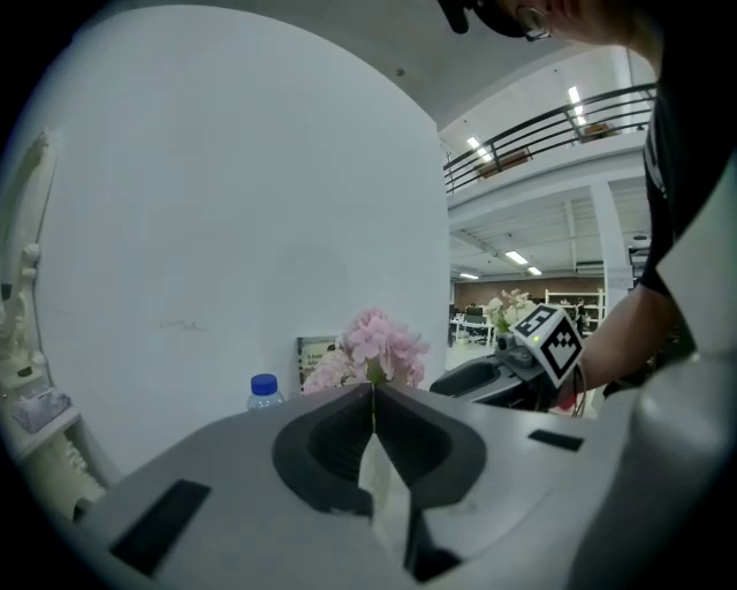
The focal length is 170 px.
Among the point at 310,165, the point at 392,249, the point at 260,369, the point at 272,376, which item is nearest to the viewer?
the point at 272,376

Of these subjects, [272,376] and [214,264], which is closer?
[272,376]

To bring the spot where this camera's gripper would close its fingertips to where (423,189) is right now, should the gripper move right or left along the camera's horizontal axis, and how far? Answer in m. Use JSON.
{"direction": "right", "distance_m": 0.196}

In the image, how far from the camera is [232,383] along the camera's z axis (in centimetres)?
28.8

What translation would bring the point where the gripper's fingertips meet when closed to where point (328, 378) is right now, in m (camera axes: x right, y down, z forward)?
(-0.051, 0.033, 0.058)

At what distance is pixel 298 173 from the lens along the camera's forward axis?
0.361 metres

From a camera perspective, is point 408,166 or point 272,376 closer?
point 272,376

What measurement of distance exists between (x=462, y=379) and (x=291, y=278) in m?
0.378

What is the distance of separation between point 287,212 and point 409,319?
0.459m

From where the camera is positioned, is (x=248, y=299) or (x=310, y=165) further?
(x=310, y=165)

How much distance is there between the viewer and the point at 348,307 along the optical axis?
434mm

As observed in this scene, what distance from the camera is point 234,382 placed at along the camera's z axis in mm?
291

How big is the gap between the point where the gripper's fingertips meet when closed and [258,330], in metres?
0.326

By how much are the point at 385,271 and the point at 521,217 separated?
344.6cm

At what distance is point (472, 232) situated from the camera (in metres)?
3.317

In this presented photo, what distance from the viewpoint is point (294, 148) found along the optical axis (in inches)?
13.71

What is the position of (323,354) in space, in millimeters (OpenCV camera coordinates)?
(-104, 129, 364)

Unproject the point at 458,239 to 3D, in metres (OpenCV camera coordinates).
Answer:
(1.859, -1.202, 3.301)

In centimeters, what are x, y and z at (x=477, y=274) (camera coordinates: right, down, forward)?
(364.1, -73.2, 531.6)

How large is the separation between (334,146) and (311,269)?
37.3 centimetres

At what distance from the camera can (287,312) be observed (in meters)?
0.358

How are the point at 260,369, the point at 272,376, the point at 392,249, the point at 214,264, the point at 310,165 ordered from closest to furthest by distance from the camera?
the point at 272,376 < the point at 214,264 < the point at 260,369 < the point at 310,165 < the point at 392,249

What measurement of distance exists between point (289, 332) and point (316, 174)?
0.399 m

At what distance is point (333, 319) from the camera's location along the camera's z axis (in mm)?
413

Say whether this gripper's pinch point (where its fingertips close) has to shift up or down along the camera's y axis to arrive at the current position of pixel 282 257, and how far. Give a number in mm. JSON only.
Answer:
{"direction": "up", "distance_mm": 139}

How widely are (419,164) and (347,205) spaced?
1.389 feet

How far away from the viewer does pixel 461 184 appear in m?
2.633
